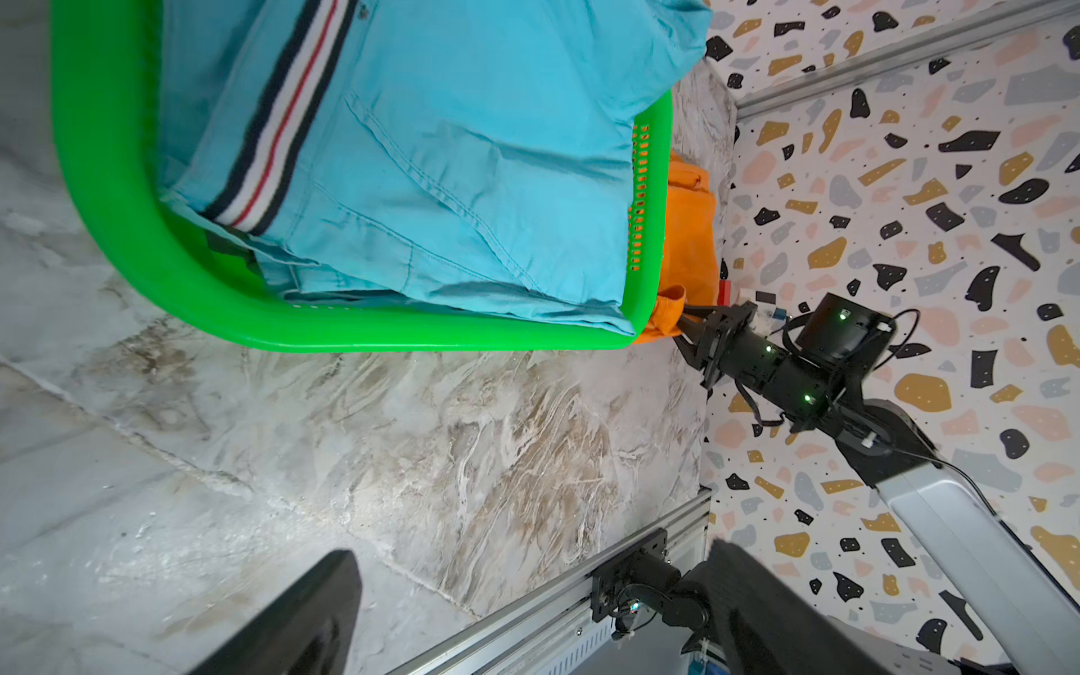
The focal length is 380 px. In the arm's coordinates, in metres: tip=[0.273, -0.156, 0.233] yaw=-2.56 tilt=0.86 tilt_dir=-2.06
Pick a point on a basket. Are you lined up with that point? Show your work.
Basket: at (200, 284)
Where the gripper would land if it went straight down: (296, 402)
Error right in the image ≈ -0.051 m
Error up in the image ≈ 0.067 m
Image right, in the arm's axes = (cos(yaw), sin(yaw)) = (cos(-2.56), sin(-2.56)) = (-0.836, -0.549)
Image up, in the arm's axes = (-sin(yaw), cos(yaw)) = (0.549, -0.836)
Move = error right × image right + error up × image up = -0.051 × (-0.836, -0.549) + 0.067 × (0.549, -0.836) = (0.079, -0.028) m
Goal = tip + move = (0.273, -0.156) + (0.079, -0.028) = (0.352, -0.184) m
Length of the move = √(0.079² + (-0.028)²) = 0.084 m
Lined up (within 0.02 m)? 0.084 ≥ 0.02, so no
